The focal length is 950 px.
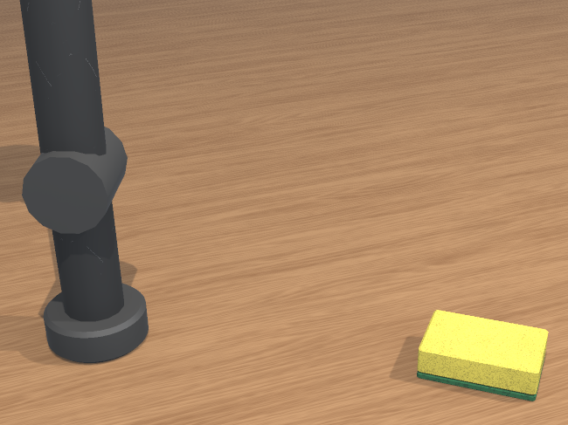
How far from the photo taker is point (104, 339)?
2.822 feet

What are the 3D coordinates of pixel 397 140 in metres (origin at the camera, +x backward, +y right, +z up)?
(-1.316, 0.157, 0.099)

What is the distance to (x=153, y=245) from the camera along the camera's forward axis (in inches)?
42.05

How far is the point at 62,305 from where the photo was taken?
0.899 m

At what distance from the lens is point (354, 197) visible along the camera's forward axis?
3.820 ft

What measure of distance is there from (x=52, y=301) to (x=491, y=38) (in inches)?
42.68

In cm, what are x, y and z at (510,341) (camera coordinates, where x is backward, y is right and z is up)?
(-83.6, 20.0, -11.4)

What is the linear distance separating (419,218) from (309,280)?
188 millimetres

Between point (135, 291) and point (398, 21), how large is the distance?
1075mm

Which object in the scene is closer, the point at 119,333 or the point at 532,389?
the point at 532,389

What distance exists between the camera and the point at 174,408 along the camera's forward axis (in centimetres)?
81.3

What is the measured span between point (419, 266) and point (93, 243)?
0.362 meters

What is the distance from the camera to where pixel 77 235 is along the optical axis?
830mm

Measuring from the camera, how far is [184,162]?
1.266 metres

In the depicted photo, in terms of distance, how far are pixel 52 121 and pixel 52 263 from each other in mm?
295

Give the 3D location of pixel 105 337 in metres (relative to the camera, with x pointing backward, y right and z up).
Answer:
(-0.860, -0.162, -0.114)

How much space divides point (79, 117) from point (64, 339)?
21.2cm

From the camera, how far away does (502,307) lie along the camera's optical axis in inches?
37.10

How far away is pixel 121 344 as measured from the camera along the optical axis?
0.872 metres
